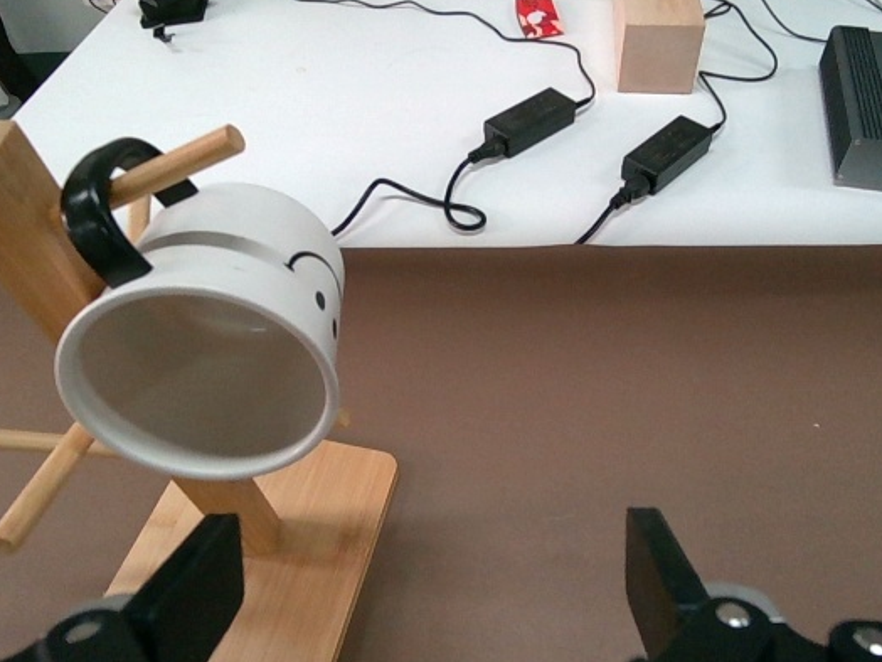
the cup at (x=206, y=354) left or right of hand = left
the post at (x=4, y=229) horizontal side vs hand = left
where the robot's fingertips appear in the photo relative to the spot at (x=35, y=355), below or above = below
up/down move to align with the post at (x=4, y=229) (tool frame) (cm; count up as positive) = 7.4
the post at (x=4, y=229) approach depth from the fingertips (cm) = 5.7
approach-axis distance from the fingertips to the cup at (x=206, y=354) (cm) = 11.5
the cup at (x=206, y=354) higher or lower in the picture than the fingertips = higher
